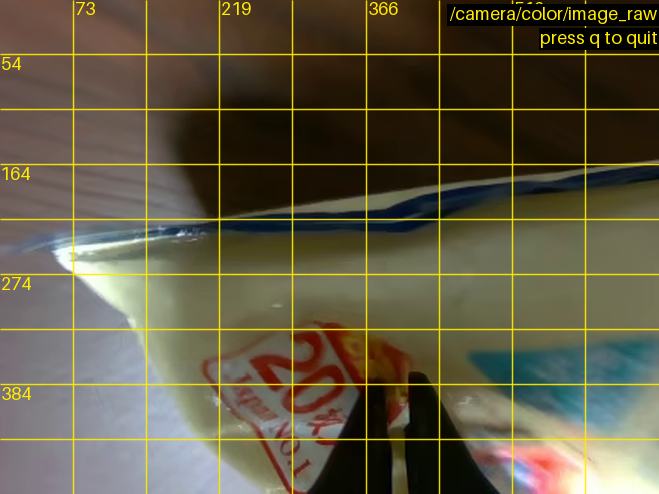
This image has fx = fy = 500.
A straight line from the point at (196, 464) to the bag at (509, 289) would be 3.6 in long.
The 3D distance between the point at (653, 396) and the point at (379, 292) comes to 3.3 in.
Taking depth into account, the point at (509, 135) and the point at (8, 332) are 4.9 in apart.
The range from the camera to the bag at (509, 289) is 4.7 in.
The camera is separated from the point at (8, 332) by 4.8 in.
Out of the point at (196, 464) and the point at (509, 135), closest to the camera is the point at (509, 135).
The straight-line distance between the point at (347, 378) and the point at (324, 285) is 0.9 in.
